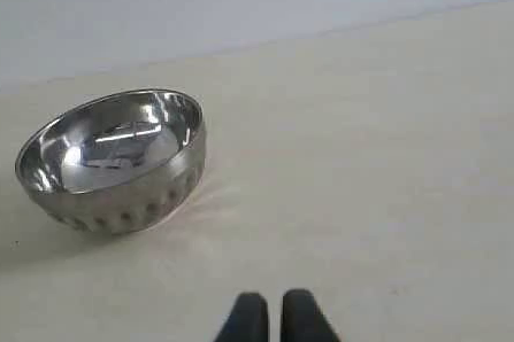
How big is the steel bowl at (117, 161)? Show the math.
True size ≈ 12.6 cm
Opposite edges: (27, 194), (205, 135)
Size in pixels = √((205 − 27)² + (194 − 135)²) = 188 px
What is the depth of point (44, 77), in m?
0.682
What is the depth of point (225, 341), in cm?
9.3
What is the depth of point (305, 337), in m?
0.094
